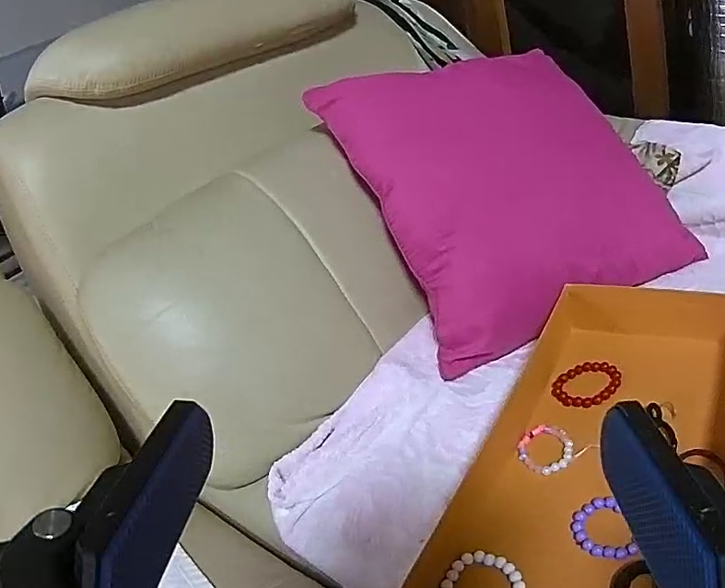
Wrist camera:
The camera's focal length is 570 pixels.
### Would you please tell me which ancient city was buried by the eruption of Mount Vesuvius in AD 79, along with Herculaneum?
Pompeii

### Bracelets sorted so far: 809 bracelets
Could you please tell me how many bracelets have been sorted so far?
809 bracelets

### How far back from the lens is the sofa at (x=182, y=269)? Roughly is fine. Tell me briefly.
Around 564 mm.

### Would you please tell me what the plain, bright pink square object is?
A cushion

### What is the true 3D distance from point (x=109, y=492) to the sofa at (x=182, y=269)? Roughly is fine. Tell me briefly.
About 500 mm.

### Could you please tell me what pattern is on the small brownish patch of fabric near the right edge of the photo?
It has a flower-like or leafy pattern.

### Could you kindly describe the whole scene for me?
A cream-coloured padded sofa is partly covered by a pale pinkish-white cloth, with a bright pink cushion resting on it. In front is an open orange box holding several bracelets, including red, purple and white beaded ones. Two dark gripper fingers reach in from the bottom of the view.

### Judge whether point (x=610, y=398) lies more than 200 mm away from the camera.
yes

